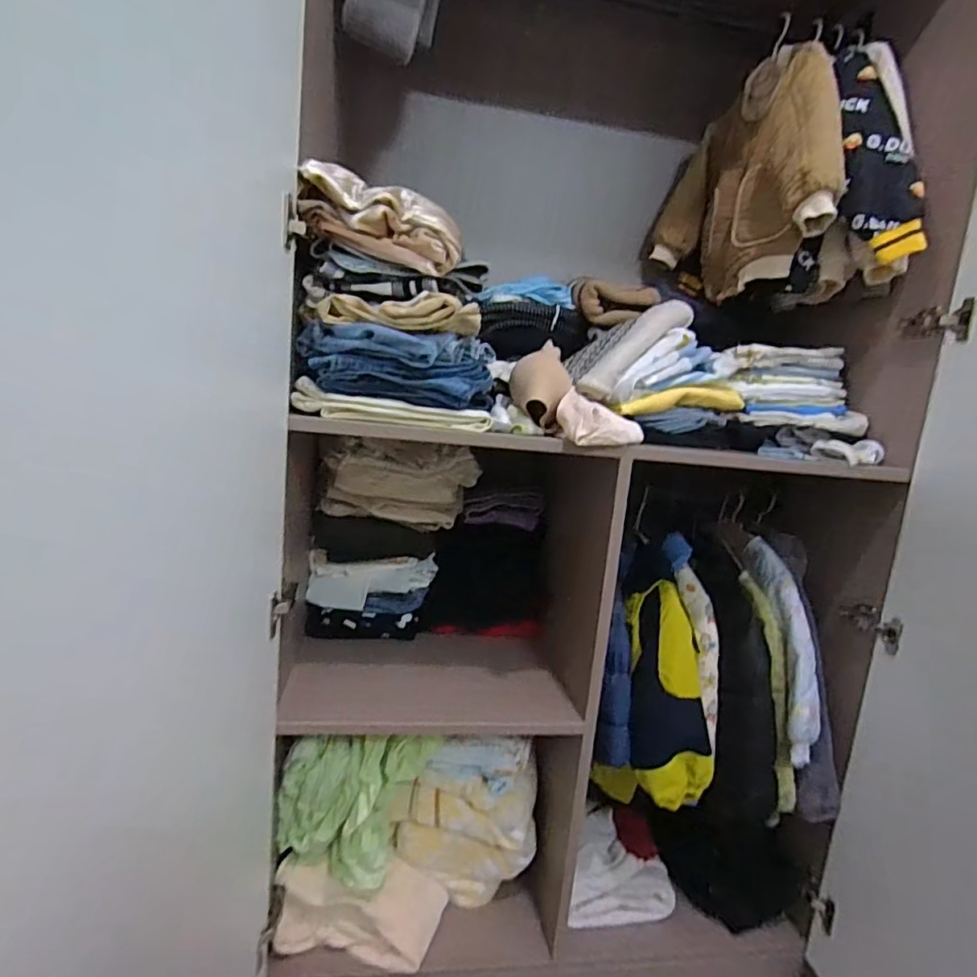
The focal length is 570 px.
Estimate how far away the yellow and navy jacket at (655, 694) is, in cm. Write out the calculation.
Edges: (670, 580), (625, 803)
Physical size ≈ 37.7 cm
Apparent size = √((670 - 625)² + (803 - 580)²) = 227 px
Depth = focal length · physical size / apparent size = 570 · 37.7 / 227 = 94.7 cm
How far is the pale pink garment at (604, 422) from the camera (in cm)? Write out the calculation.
Edges: (562, 398), (641, 443)
Physical size ≈ 12.8 cm
Apparent size = √((641 - 562)² + (443 - 398)²) = 91 px
Depth = focal length · physical size / apparent size = 570 · 12.8 / 91 = 80.2 cm
